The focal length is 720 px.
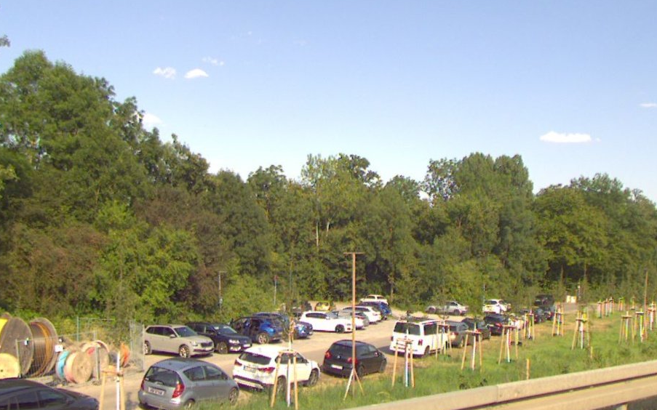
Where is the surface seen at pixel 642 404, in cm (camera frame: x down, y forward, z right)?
(227, 868, 367)

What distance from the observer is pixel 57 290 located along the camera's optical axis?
123ft

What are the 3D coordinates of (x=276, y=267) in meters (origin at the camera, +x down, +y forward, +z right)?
(6.26, 74.29, -5.42)

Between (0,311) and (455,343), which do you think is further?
(455,343)

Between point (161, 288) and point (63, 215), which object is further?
point (63, 215)

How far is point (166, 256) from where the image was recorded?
4048 cm

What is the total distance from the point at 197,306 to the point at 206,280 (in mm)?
2515

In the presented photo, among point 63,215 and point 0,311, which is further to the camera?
point 63,215

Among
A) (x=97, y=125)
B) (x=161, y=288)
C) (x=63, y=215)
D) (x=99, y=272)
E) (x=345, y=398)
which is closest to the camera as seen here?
(x=345, y=398)

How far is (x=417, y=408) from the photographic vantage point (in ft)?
57.8

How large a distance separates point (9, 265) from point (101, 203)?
10389mm

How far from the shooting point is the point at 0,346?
27.8m

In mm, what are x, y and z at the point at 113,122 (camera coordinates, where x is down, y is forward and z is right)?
(-5775, 52216, -15719)

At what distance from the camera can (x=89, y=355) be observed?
87.8 feet

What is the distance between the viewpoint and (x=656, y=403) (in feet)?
28.5

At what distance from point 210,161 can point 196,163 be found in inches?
49.9

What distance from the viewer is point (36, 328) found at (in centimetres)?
2748

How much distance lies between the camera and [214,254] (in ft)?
172

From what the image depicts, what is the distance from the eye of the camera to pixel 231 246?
2216 inches

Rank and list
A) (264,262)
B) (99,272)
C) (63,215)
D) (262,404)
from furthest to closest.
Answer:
(264,262) > (63,215) > (99,272) > (262,404)

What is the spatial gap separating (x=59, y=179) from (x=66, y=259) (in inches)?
389

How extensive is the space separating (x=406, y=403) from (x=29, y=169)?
3487 cm

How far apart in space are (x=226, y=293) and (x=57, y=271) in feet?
67.5
